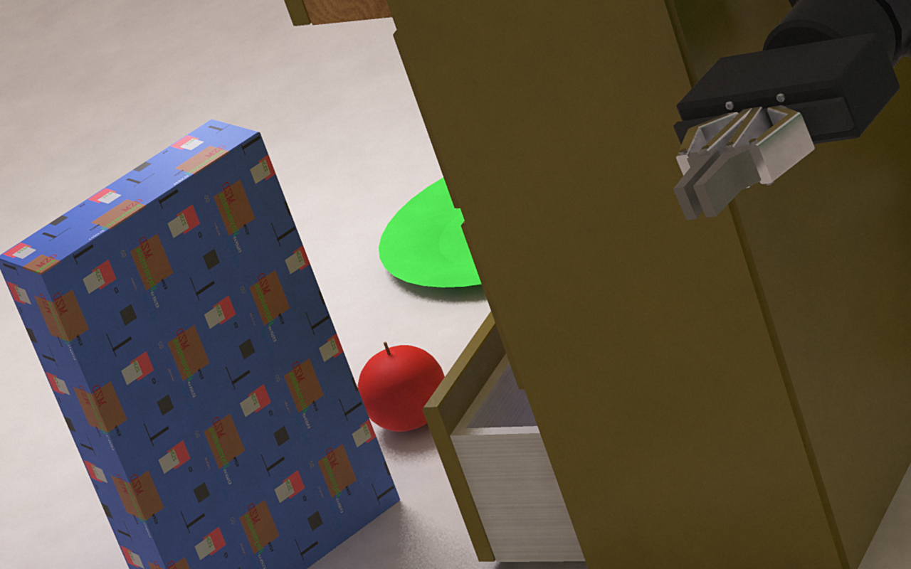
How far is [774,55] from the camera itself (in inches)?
76.87

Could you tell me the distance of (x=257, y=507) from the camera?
2.338 m

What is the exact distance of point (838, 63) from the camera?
1900 millimetres

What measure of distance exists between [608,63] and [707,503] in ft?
1.046

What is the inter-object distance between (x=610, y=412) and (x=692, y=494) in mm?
75

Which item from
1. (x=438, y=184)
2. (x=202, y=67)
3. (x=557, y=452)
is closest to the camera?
(x=557, y=452)

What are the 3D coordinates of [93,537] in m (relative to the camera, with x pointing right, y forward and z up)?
(-0.264, 2.505, -0.184)

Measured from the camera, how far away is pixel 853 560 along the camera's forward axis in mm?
2164

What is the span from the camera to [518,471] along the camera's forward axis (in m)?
2.239

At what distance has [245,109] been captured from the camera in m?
3.087

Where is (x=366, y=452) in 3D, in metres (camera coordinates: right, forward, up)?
(-0.062, 2.387, -0.117)

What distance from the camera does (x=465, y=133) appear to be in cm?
208.4

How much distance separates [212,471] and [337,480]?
0.351 ft

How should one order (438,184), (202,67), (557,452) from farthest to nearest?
(202,67) > (438,184) > (557,452)

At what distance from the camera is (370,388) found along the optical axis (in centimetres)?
246.9

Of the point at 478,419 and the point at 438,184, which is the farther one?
the point at 438,184

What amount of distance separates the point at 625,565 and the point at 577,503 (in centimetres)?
5.3

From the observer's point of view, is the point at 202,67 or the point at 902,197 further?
the point at 202,67

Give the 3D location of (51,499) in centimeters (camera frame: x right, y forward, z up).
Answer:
(-30.2, 257.4, -16.1)

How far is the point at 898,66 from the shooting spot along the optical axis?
2270mm

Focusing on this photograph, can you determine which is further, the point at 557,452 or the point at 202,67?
the point at 202,67

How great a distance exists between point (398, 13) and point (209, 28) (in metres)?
1.245

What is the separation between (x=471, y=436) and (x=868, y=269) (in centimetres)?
27.9
